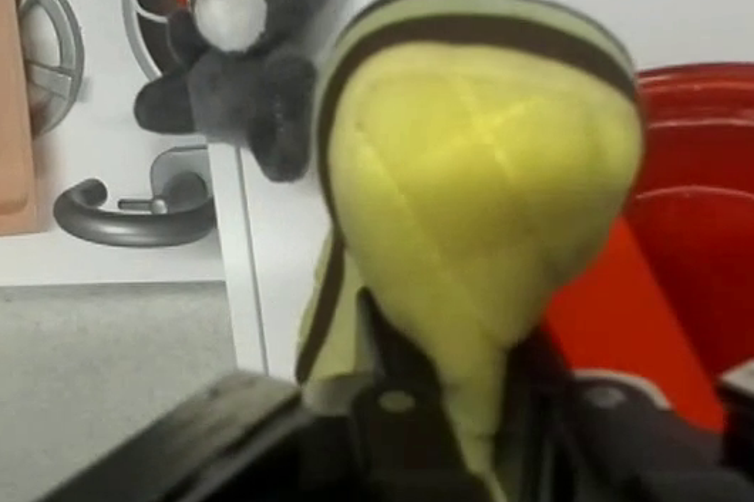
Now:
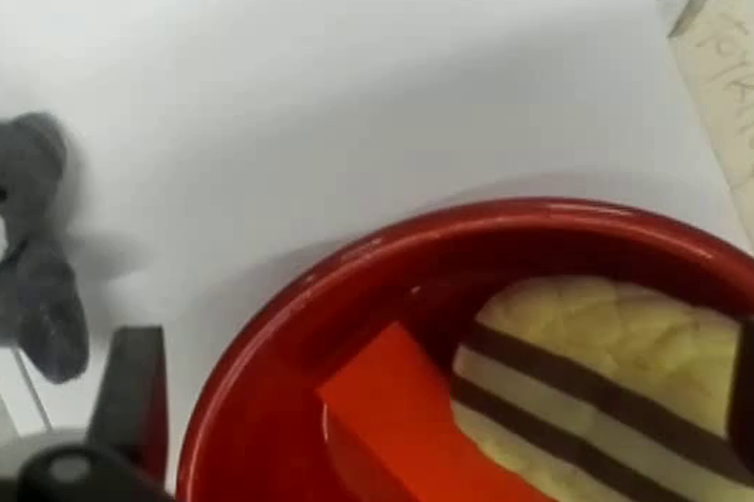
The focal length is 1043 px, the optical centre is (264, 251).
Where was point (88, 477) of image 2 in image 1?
on the gripper
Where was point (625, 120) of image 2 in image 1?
out of view
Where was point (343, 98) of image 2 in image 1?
out of view
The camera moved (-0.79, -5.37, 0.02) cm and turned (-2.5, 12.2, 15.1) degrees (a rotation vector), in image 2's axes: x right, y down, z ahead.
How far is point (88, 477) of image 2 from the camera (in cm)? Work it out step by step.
Match in image 1: it moves with the camera, so can't triangulate
Depth by eye ~ 11.4 cm
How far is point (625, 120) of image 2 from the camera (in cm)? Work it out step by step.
Match in image 1: out of view, so can't triangulate
Depth by eye ~ 26.2 cm
